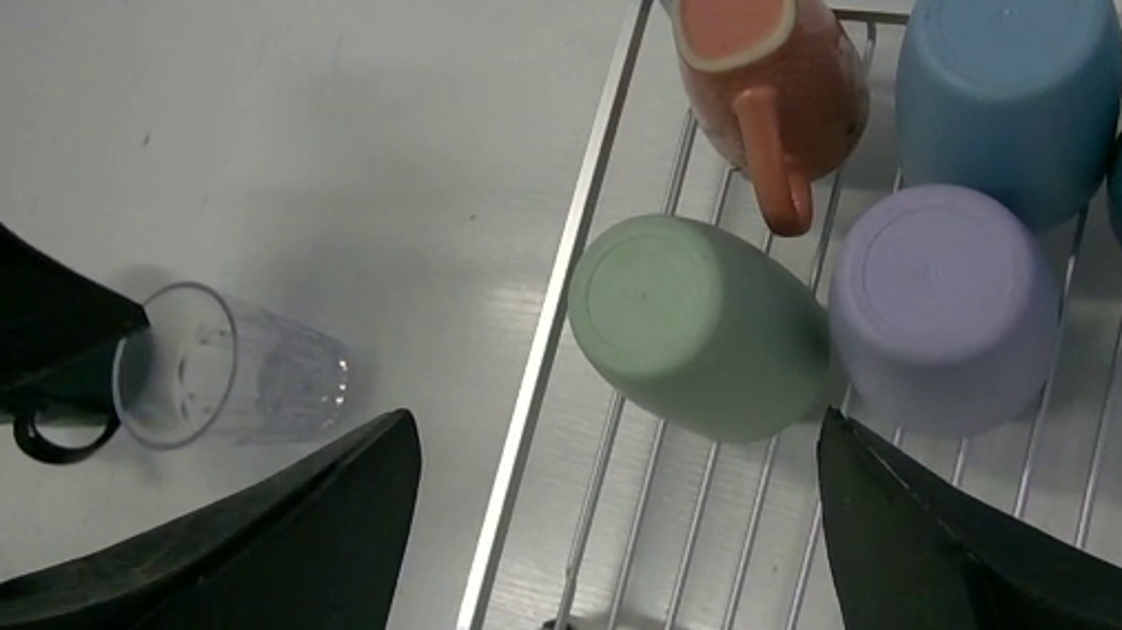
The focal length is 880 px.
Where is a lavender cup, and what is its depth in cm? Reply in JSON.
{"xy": [945, 298], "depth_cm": 23.7}
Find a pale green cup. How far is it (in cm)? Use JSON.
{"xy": [699, 329], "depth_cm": 26.0}
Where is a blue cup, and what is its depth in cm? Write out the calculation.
Position in the image: (1010, 58)
Edges: (900, 57), (1118, 96)
Span in pixels = sqrt((1118 - 900)**2 + (96 - 57)**2) = 221 px
Real span ~ 6.6 cm
Distance from the camera = focal length * real span / span in pixels = 880 * 6.6 / 221 = 26.3 cm
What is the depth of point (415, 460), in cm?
14.9
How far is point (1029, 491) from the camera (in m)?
0.357
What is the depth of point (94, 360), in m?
0.515
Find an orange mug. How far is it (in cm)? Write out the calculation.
Position in the image: (772, 69)
Edges: (706, 130), (846, 36)
Span in pixels = sqrt((846 - 706)**2 + (130 - 36)**2) = 169 px
Real span ~ 6.1 cm
Distance from the camera = focal length * real span / span in pixels = 880 * 6.1 / 169 = 31.8 cm
